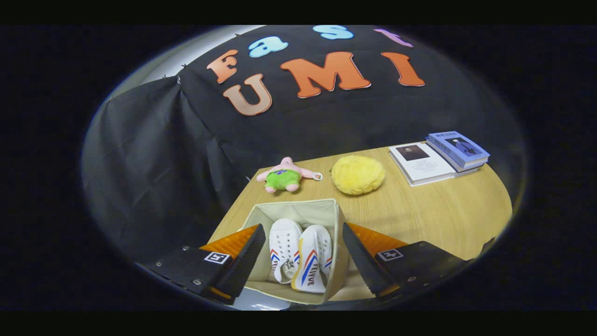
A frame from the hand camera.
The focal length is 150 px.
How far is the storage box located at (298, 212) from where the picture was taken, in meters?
0.314
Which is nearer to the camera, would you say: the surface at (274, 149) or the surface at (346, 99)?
surface at (346, 99)
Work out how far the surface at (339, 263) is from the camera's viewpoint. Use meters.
0.187
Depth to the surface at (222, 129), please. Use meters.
0.855
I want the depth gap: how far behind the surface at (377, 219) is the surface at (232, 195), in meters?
0.737
